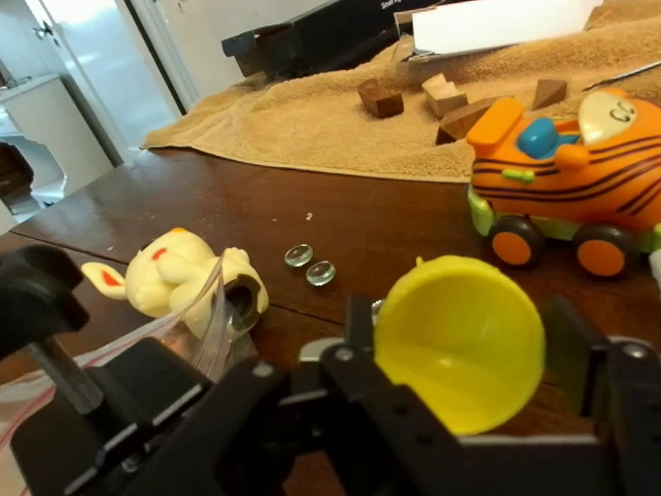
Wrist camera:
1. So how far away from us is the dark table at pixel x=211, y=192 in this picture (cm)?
The camera is 51 centimeters from the dark table at pixel x=211, y=192.
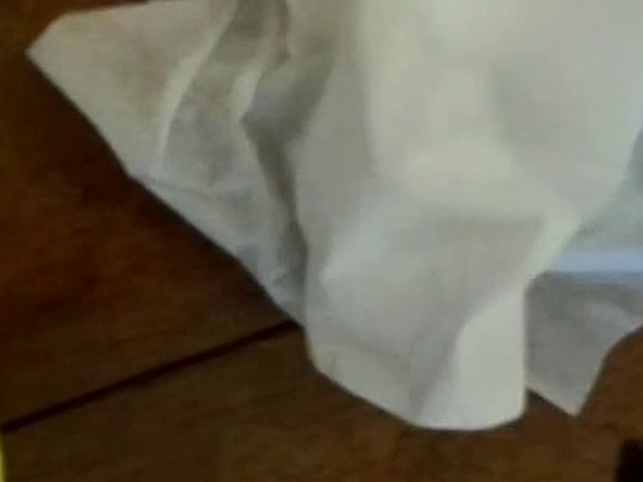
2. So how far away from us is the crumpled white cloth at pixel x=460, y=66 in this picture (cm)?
The camera is 15 centimeters from the crumpled white cloth at pixel x=460, y=66.
